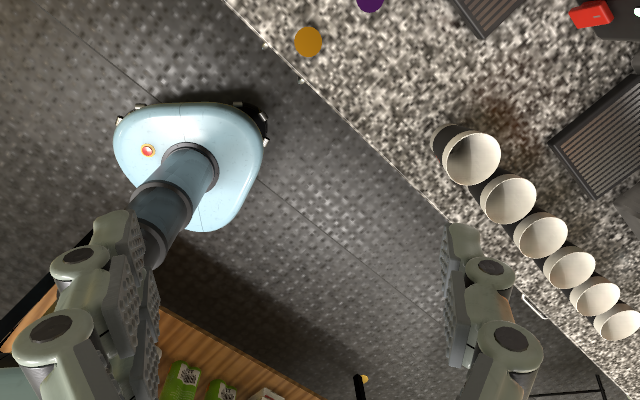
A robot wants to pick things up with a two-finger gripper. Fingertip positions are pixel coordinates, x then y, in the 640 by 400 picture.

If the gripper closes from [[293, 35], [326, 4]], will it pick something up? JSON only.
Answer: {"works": false, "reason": "finger_hits_object"}

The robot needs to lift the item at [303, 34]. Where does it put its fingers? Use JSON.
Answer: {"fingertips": [[292, 56], [323, 25]]}

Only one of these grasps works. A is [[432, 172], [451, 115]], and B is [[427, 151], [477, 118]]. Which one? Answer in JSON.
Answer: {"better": "B", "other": "blocked"}

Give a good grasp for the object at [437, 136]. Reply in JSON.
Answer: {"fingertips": [[429, 162], [470, 117]]}

